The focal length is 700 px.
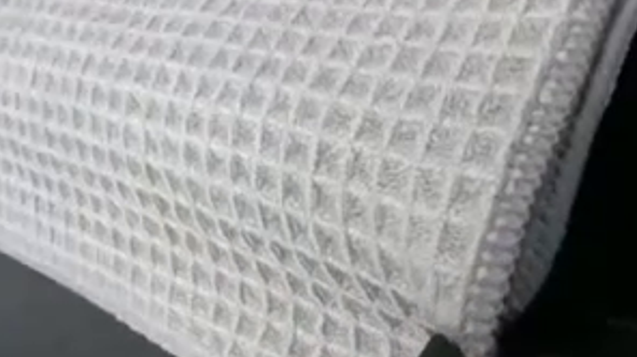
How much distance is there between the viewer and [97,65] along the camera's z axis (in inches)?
6.67

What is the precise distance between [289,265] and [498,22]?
0.06 metres

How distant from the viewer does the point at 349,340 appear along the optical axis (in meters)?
0.12

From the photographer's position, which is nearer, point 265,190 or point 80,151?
point 265,190

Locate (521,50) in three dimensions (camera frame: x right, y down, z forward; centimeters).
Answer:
(3.1, -1.9, 10.5)

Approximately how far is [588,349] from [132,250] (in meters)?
0.10

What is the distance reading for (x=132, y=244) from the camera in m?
0.16

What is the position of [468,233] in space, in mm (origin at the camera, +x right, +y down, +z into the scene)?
(22, 8, 102)

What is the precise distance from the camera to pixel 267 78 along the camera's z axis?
135 millimetres

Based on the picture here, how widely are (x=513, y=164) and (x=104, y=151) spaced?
0.328 feet

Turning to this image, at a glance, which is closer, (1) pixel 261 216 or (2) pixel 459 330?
(2) pixel 459 330

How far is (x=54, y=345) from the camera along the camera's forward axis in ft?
0.72

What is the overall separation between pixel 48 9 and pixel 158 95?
0.190 ft

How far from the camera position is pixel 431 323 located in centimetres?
10.8

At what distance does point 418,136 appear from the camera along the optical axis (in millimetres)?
111

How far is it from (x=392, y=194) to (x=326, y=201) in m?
0.01

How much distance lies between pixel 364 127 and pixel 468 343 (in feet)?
0.13

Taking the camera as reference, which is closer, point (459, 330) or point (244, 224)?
point (459, 330)

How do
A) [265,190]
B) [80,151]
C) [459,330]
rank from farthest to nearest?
1. [80,151]
2. [265,190]
3. [459,330]

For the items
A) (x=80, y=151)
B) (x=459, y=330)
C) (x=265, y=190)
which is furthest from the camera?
(x=80, y=151)

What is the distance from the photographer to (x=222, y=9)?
151 mm

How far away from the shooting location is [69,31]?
18.1cm

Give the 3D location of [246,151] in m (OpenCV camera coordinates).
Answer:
(-0.013, -0.005, 0.133)
